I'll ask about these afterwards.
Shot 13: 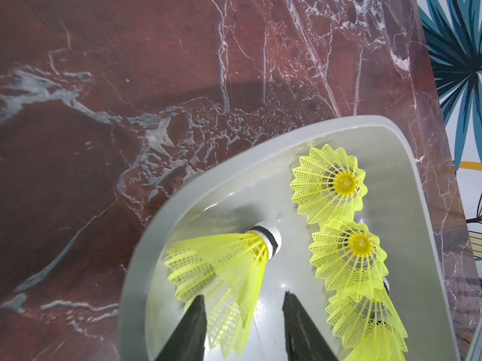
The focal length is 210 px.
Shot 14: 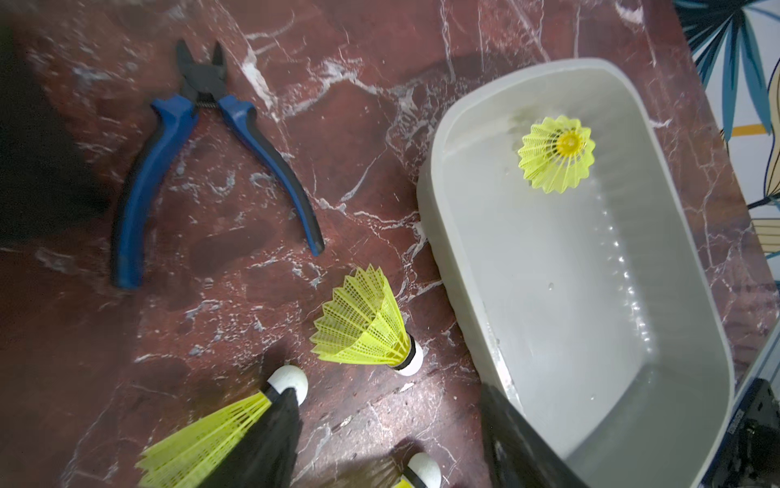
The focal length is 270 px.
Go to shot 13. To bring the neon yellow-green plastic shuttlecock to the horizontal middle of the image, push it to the left.
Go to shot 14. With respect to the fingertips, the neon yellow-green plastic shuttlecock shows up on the right side of the frame.
